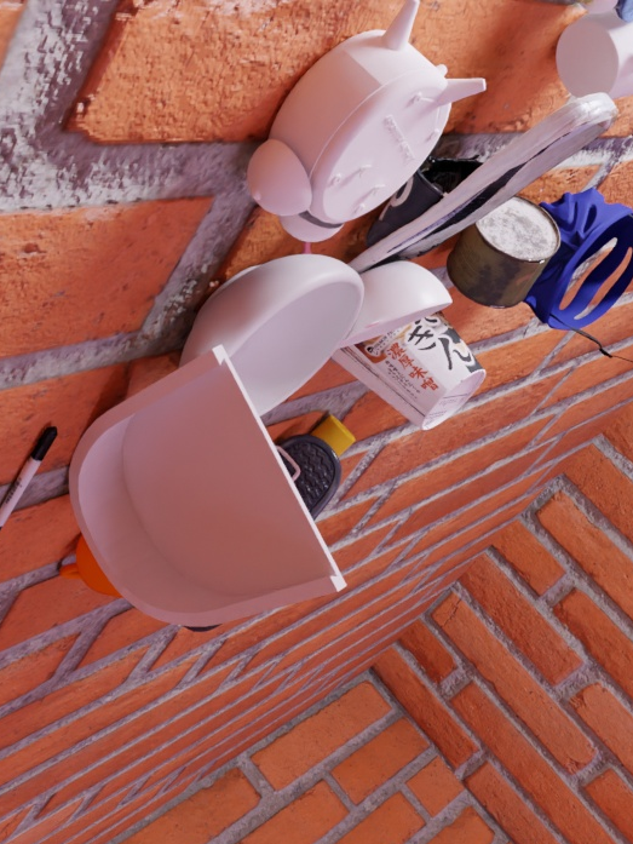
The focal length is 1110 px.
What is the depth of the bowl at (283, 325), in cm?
89.5
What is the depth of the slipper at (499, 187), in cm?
92.2
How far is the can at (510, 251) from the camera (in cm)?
110.9
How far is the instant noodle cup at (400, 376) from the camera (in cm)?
113.2
